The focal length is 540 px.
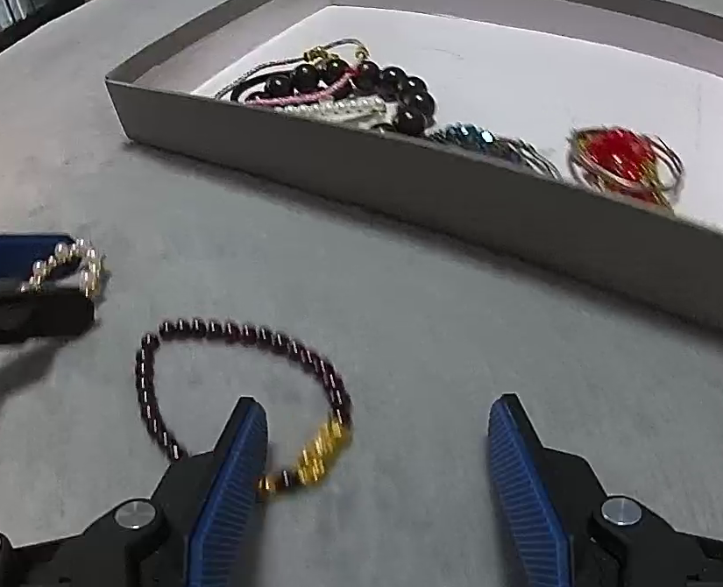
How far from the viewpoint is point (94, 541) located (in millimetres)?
69

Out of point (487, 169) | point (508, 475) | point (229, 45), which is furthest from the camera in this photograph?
point (229, 45)

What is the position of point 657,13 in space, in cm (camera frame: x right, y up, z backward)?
(16.1, 15.2, -23.2)

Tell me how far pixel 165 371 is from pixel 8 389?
0.204 feet

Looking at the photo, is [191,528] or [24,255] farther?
[24,255]

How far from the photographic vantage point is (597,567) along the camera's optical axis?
6.7 centimetres

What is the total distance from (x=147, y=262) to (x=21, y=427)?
0.076 m

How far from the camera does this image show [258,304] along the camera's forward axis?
168 millimetres

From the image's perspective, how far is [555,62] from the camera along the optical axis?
0.252m

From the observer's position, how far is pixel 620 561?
6.6 cm

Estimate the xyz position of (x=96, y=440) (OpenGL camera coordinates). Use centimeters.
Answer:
(-7.6, -4.3, -13.8)

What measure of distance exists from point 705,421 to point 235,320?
0.466ft

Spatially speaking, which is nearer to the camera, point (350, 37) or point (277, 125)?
point (277, 125)

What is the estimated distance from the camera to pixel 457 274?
168 millimetres

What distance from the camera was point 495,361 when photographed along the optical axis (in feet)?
0.476

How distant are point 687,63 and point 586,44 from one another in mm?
60

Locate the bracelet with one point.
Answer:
[240,329]

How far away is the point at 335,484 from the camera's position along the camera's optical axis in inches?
4.97
